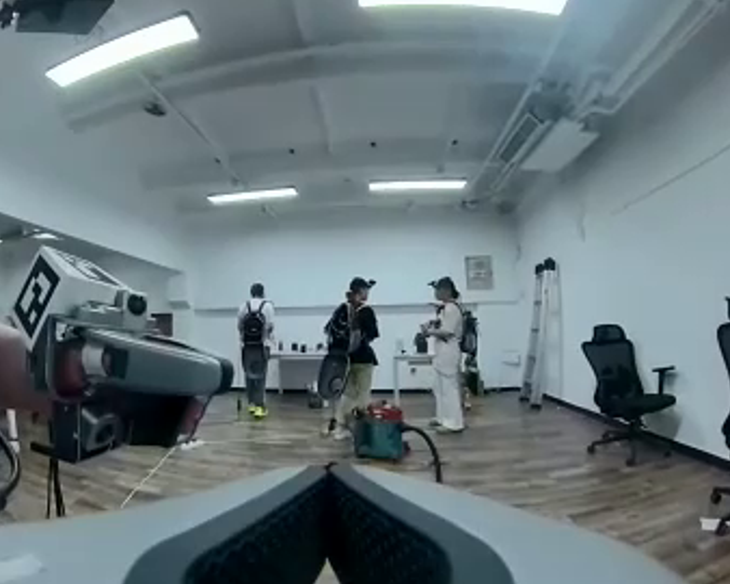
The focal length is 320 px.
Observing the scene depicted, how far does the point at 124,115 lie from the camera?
8.669 feet

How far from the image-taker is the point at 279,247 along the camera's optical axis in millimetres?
5069

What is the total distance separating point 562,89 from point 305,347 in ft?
14.499

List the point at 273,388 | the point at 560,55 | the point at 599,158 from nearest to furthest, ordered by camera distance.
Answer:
the point at 560,55 < the point at 599,158 < the point at 273,388

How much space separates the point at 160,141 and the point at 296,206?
2.236 metres

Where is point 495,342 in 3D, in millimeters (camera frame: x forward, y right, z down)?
(4889, 2040, 773)

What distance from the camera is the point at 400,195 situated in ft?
16.289

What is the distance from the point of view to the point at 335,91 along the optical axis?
9.900 ft

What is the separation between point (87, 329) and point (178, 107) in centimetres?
367.4

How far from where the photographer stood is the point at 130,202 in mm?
3592

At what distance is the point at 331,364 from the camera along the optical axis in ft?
9.441

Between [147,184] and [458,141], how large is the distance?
4.282 meters

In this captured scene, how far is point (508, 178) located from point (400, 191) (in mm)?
1583

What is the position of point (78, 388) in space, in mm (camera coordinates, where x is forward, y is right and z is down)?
(164, -189, 63)

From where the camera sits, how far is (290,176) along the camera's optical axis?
424.1cm

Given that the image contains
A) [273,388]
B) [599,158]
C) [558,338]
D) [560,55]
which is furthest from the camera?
[273,388]

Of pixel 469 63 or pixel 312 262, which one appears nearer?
pixel 469 63

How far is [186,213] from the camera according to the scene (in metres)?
4.941

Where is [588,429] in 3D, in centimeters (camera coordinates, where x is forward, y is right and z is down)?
(280.6, 227.1, 134.0)

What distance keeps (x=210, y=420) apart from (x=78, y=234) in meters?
2.541

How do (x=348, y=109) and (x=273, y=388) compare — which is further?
(x=273, y=388)

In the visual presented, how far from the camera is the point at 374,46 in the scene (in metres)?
2.435
